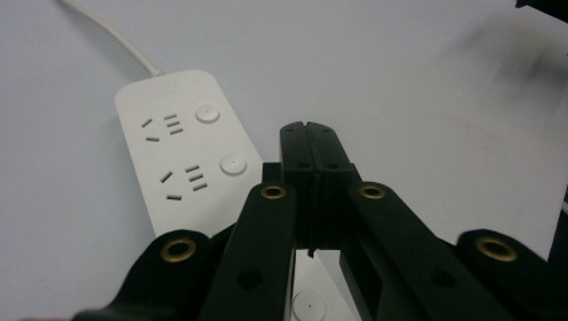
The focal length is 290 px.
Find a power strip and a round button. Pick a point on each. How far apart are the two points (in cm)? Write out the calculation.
Power strip: pixel (194, 154), depth ≈ 17.0 cm
Round button: pixel (233, 162), depth ≈ 17.0 cm
Offset across the image ≈ 2.3 cm
Depth offset = 17.0 - 17.0 = 0.0 cm
Total distance = √(offset across the image² + depth offset²) = √(2.3² + 0.0²) = 2.3 cm
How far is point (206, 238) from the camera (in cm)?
6.5
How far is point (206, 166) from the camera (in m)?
0.167
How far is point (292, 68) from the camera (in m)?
0.278
